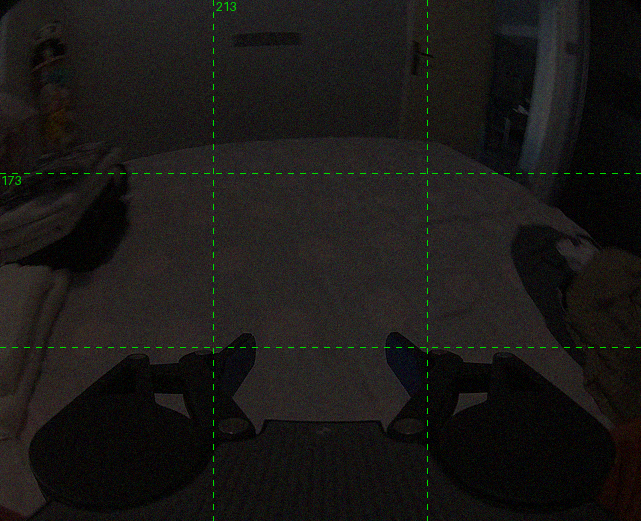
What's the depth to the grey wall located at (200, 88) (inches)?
60.1

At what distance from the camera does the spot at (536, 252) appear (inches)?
20.1

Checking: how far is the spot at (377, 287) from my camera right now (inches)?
17.9

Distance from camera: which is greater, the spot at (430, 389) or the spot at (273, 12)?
spot at (273, 12)

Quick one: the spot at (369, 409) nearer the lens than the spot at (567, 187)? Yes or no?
Yes.

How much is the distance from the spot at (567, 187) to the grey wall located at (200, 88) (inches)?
95.1

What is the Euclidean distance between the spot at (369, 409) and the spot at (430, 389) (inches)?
9.7

